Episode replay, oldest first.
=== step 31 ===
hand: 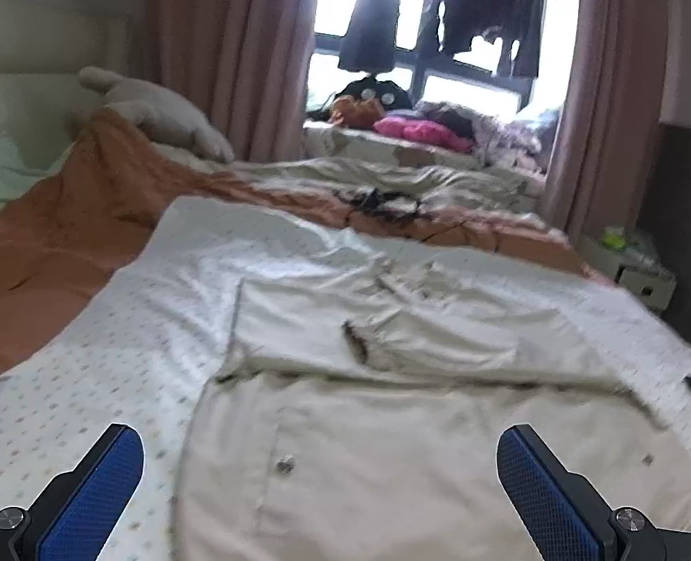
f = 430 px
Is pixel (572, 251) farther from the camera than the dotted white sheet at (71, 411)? yep
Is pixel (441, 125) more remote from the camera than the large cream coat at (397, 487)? yep
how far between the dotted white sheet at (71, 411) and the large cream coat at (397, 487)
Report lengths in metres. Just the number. 0.338
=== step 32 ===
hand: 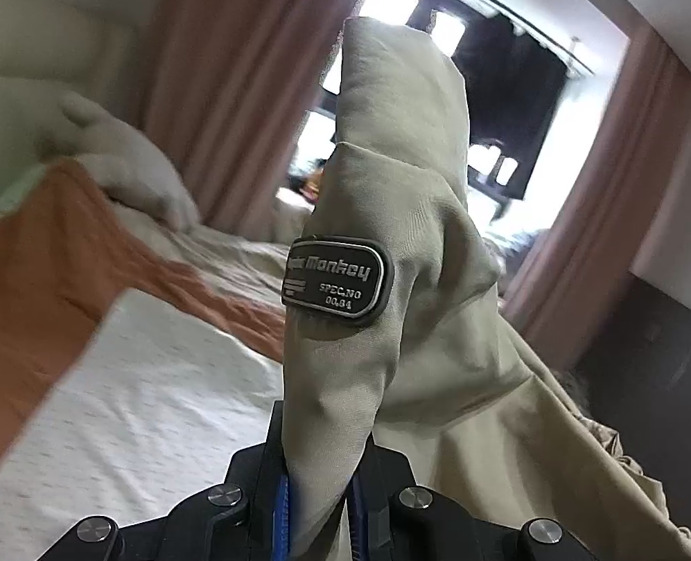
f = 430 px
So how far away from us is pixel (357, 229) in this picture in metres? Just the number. 0.090
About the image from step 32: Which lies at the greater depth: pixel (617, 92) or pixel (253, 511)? pixel (617, 92)
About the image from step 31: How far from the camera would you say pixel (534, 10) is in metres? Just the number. 1.799
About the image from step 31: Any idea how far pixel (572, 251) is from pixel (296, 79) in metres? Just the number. 1.225
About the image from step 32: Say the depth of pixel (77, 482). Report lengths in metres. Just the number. 0.468
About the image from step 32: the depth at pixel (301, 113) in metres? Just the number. 1.530
